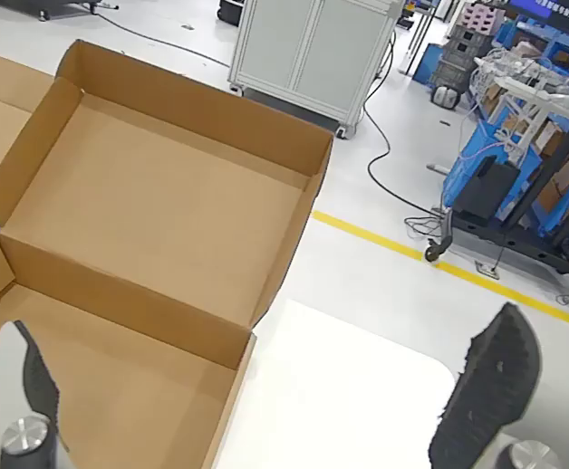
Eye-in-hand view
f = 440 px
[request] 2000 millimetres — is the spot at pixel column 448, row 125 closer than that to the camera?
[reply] No
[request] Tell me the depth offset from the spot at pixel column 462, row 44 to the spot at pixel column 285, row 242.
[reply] -4719 millimetres
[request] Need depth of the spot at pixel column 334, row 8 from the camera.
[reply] 2847 millimetres
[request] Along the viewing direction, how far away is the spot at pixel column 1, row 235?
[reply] 462 millimetres
